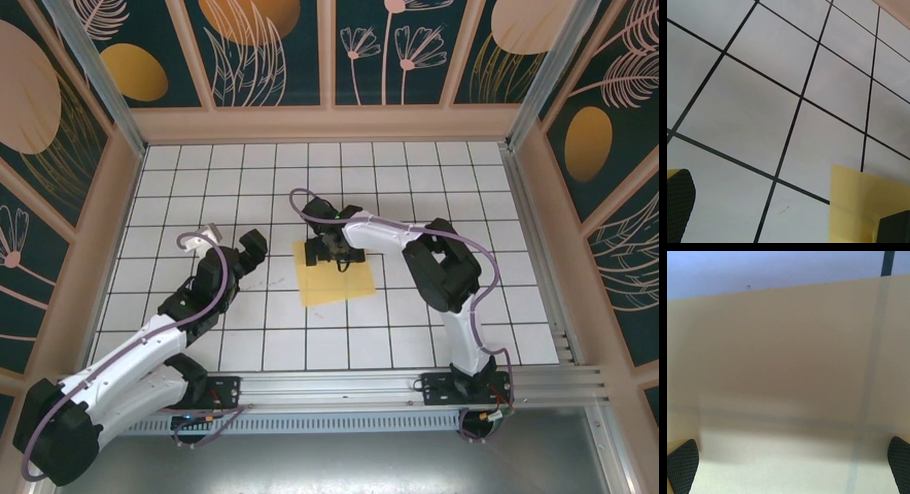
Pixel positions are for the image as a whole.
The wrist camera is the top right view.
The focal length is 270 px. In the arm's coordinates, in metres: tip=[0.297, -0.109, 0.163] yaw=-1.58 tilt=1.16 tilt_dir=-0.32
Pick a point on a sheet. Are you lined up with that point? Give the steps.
Sheet: at (872, 205)
Where the gripper would land if lowered straight down: (705, 225)
Error right in the picture ≈ 0.176 m
Error up in the picture ≈ 0.032 m
Picture right, in the arm's axes = (cos(yaw), sin(yaw)) = (cos(-1.58), sin(-1.58)) = (-0.009, -1.000)
Picture up, in the arm's axes = (-sin(yaw), cos(yaw)) = (1.000, -0.009)
Move = error right × picture right + error up × picture up = 0.176 × (-0.009, -1.000) + 0.032 × (1.000, -0.009) = (0.030, -0.176) m
Goal = tip + move = (0.297, -0.109) + (0.030, -0.176) = (0.327, -0.285) m
Length of the move = √(0.030² + (-0.176)²) = 0.179 m
Lined up (within 0.02 m)? 0.179 ≥ 0.02, so no
